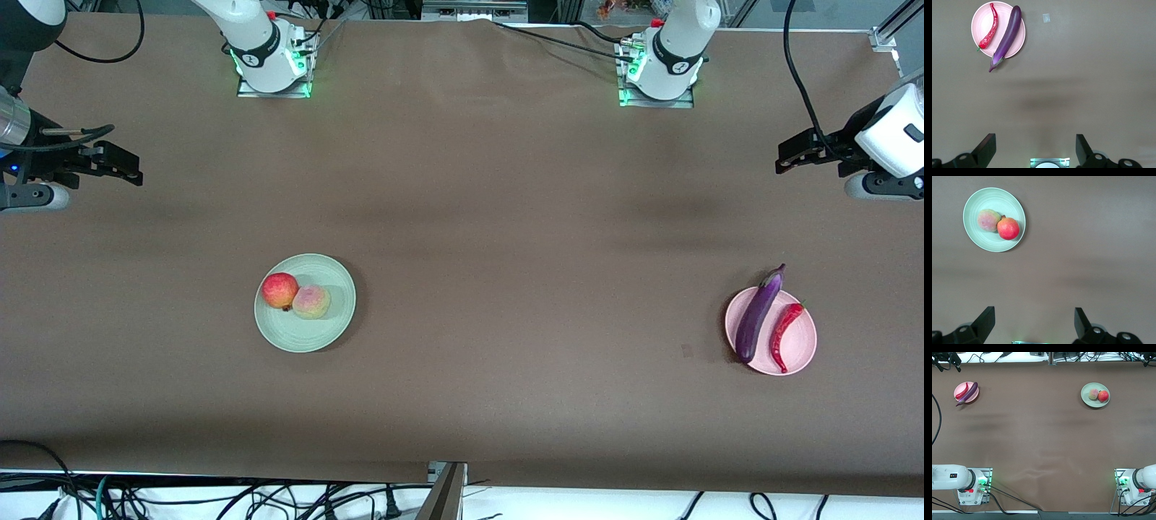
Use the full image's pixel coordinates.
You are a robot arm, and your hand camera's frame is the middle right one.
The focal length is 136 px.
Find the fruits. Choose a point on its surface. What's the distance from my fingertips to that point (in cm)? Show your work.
Where the fingertips would meet: at (1036, 309), depth ≈ 16.4 cm
Fruits: at (1008, 229), depth ≈ 45.4 cm
Ahead = object depth - fingertip depth = 45.4 - 16.4 = 29.0 cm
Right of the fingertips ≈ -11.1 cm
Down from the fingertips ≈ -16.6 cm
Total distance = √(ahead² + right² + down²) = √(29.0² + (-11.1)² + (-16.6)²) = 35.2 cm
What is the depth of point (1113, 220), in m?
0.519
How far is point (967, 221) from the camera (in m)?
0.501
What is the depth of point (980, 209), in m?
0.503
